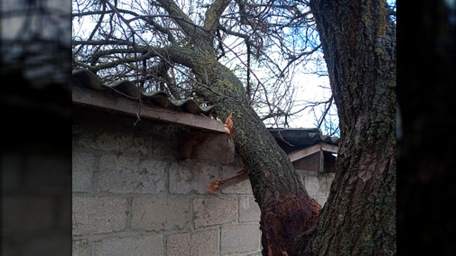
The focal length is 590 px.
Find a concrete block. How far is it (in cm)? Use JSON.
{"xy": [131, 175], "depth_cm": 327.0}
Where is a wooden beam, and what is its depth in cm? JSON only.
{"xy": [145, 112], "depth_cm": 295.8}
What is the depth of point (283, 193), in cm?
299.1
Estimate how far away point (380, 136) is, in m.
2.30
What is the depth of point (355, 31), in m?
2.46
